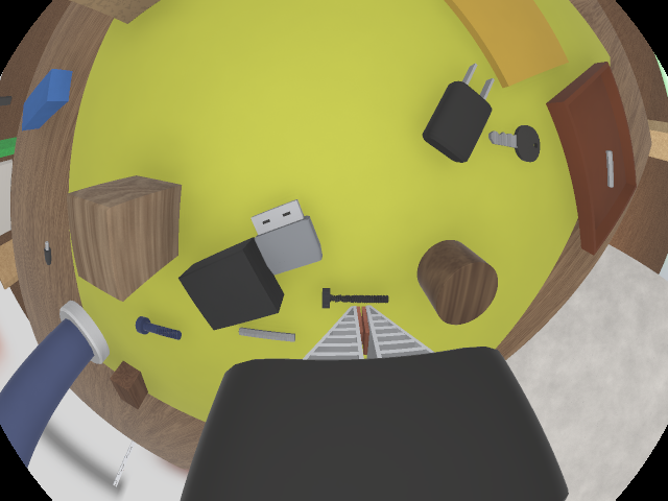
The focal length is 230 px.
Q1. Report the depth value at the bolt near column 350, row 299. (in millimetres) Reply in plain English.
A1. The depth of the bolt near column 350, row 299 is 134mm.

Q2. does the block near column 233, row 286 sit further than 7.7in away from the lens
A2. no

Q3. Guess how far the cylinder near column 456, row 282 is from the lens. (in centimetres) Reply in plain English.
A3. The distance between the lens and the cylinder near column 456, row 282 is 10.2cm.

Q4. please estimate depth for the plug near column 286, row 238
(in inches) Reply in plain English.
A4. Seen from the camera, the plug near column 286, row 238 lies at a depth of 4.6in.

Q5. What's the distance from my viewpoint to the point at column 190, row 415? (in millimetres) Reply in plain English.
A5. Relative to the camera, the point at column 190, row 415 sits at a depth of 222mm.

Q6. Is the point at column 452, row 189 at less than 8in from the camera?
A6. yes

